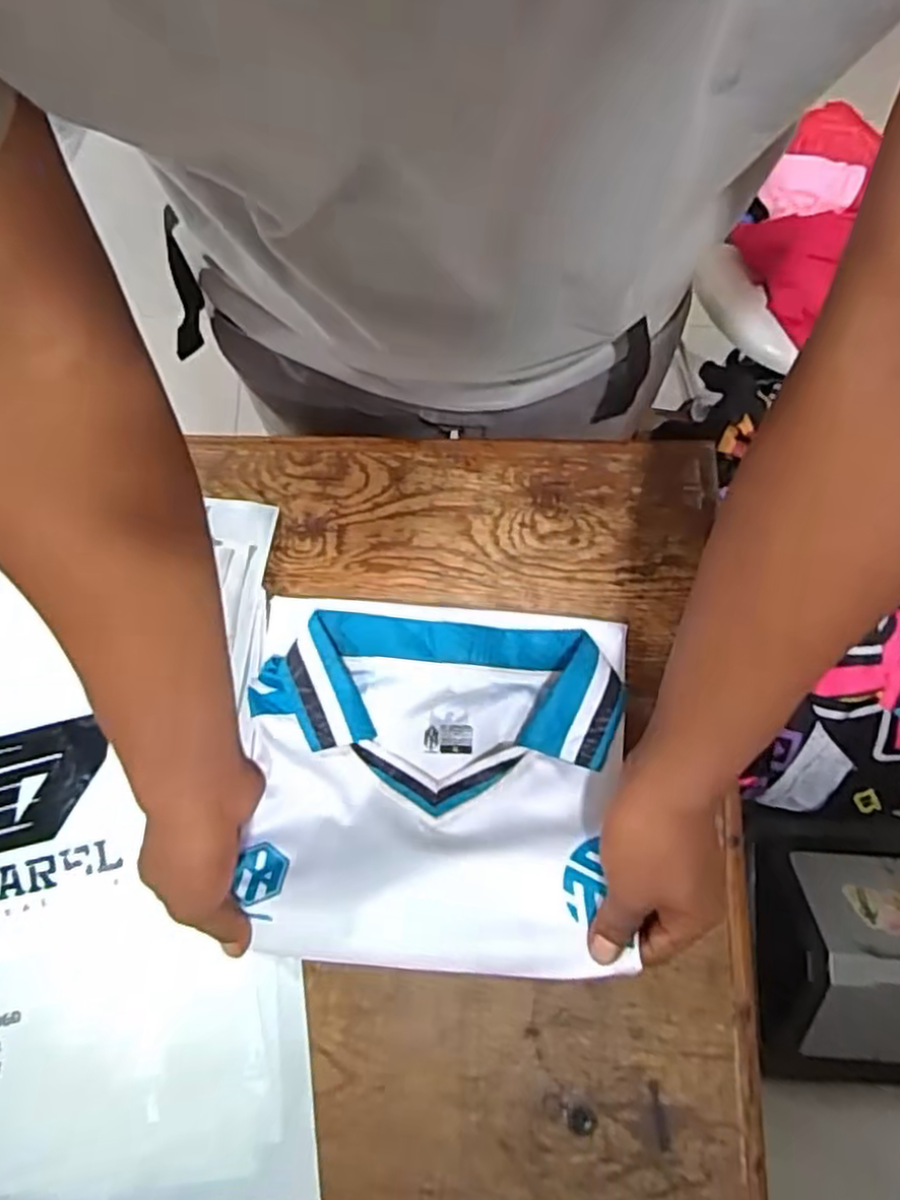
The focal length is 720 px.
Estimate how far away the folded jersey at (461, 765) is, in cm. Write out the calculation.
Edges: (248, 747), (621, 747)
True size ~ 26.1 cm
Size in pixels = 621 - 248 = 373 px
Depth = focal length * true size / size in pixels = 720 * 26.1 / 373 = 50.4 cm
